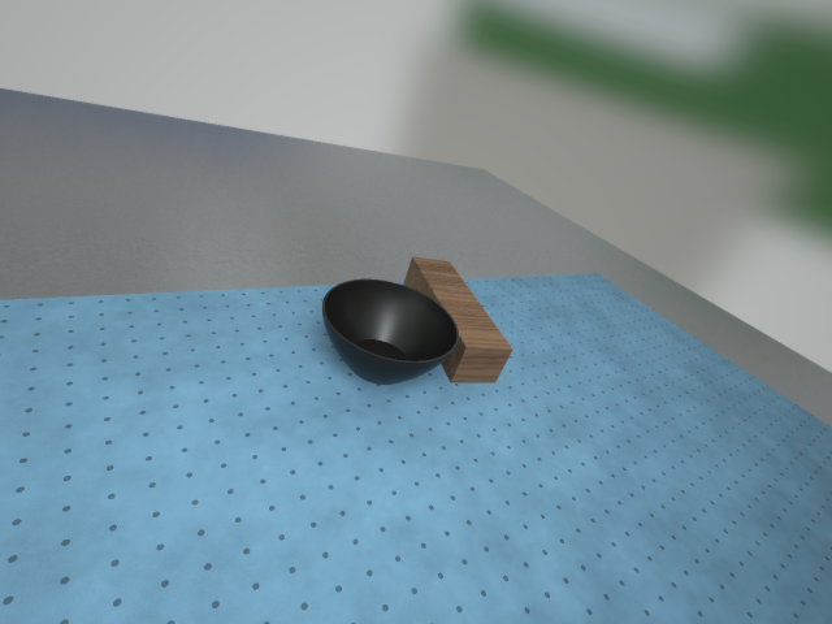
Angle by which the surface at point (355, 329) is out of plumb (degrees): 38
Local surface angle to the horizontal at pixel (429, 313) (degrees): 69
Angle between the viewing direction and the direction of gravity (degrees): 59
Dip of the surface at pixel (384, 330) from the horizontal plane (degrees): 51
